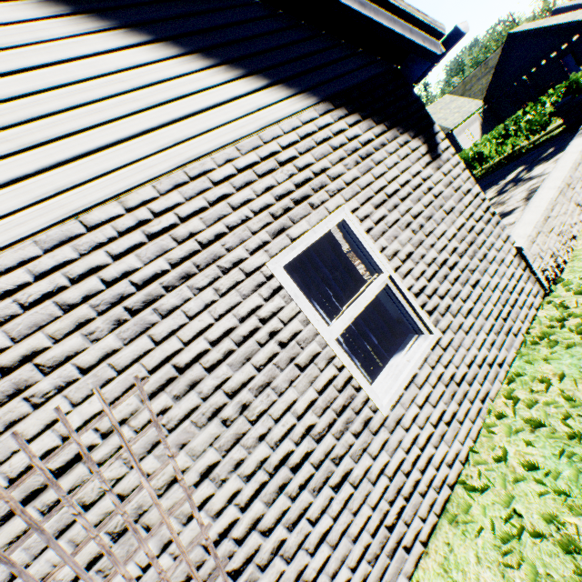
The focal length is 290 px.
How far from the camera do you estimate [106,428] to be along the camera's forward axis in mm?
1650

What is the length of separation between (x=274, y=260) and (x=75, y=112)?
1.65 meters

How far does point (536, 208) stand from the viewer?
4309 millimetres

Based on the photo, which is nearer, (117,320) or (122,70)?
(117,320)

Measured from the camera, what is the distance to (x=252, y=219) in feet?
7.59

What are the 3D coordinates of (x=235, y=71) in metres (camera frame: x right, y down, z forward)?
(-0.49, -1.93, 2.55)

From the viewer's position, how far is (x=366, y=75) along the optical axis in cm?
330

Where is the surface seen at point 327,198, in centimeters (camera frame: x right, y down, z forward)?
(34, -85, 268)

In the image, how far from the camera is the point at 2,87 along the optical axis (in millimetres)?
1793

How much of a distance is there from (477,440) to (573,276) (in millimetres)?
2764

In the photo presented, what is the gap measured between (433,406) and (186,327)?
2.29 meters

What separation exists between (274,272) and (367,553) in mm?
2182

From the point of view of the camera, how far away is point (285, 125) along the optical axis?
266 centimetres

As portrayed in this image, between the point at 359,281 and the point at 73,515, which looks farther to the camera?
the point at 359,281

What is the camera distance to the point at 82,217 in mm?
1823

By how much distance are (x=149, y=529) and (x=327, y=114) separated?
356 cm

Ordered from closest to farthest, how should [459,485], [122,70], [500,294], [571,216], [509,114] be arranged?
1. [122,70]
2. [459,485]
3. [500,294]
4. [571,216]
5. [509,114]

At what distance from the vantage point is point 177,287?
1.97m

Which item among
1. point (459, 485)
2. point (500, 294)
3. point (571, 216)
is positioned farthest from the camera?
point (571, 216)

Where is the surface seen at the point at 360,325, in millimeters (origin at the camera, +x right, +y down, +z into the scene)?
(717, 352, 3000)

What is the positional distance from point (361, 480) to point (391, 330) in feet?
4.75

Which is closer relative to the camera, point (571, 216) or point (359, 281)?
point (359, 281)

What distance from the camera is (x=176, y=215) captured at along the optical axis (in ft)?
6.80
